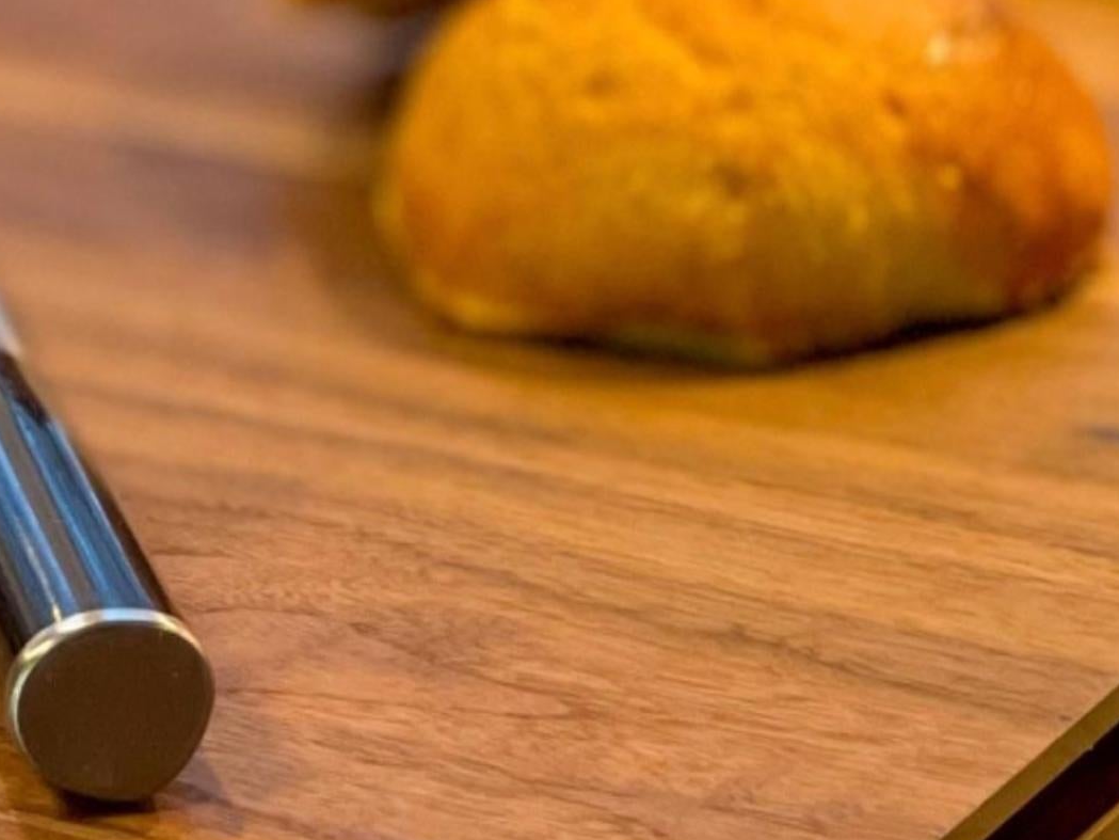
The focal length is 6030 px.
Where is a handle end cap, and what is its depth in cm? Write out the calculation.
Location: (112, 702)
Edges: (17, 741), (209, 664)
Apparent size = √((209 - 17)² + (741 - 664)²) = 207 px
Physical size ≈ 2.7 cm
Distance = focal length × physical size / apparent size = 6030 × 2.7 / 207 = 78.7 cm
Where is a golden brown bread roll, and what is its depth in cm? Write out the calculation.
Location: (739, 144)
Edges: (386, 144), (1108, 144)
Apparent size = 1108 - 386 = 722 px
Physical size ≈ 10.7 cm
Distance = focal length × physical size / apparent size = 6030 × 10.7 / 722 = 89.4 cm
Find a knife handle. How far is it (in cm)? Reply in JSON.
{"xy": [48, 577], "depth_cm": 79.0}
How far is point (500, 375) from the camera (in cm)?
90.9
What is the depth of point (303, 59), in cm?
105.1
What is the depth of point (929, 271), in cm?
89.5
